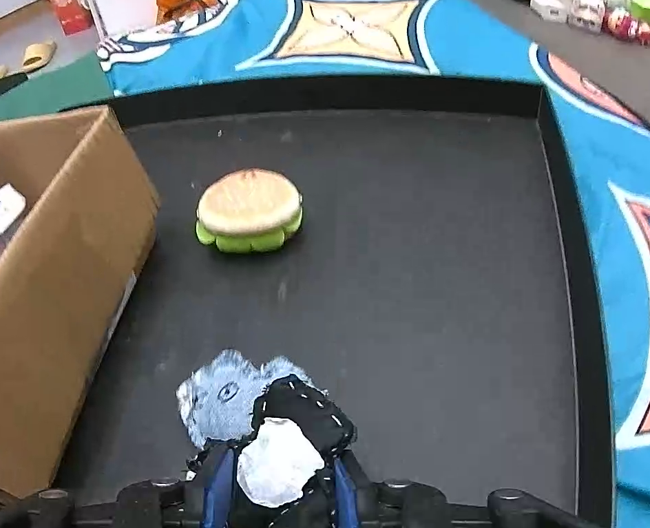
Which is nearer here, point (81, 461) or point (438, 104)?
point (81, 461)

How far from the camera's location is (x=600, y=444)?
7.27 inches

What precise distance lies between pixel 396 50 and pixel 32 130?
324mm

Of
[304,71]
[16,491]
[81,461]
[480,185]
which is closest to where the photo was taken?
[16,491]

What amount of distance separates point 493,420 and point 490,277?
0.272ft

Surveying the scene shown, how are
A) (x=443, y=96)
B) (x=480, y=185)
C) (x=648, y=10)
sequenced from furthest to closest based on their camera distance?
1. (x=648, y=10)
2. (x=443, y=96)
3. (x=480, y=185)

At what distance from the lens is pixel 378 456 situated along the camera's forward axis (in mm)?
214

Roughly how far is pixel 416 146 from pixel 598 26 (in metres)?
0.419

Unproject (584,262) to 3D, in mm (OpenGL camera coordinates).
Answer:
(134, 4, -241)

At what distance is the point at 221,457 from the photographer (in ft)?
0.376

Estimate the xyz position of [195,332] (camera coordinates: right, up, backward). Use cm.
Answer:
(-6.9, -3.6, -26.5)

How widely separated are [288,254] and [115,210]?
10.0 cm

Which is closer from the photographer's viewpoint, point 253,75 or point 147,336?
point 147,336

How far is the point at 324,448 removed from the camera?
5.28 inches

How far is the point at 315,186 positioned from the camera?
33.1cm

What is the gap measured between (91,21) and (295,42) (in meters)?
1.740

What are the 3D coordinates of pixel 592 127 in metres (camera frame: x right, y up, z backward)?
(0.204, 0.109, -0.346)

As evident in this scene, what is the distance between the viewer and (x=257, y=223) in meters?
0.276

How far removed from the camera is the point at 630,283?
25.6 cm

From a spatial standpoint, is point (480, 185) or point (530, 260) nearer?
point (530, 260)

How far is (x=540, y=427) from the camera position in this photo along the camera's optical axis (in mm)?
214

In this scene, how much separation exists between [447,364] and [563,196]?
0.131 meters

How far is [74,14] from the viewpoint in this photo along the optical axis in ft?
5.639
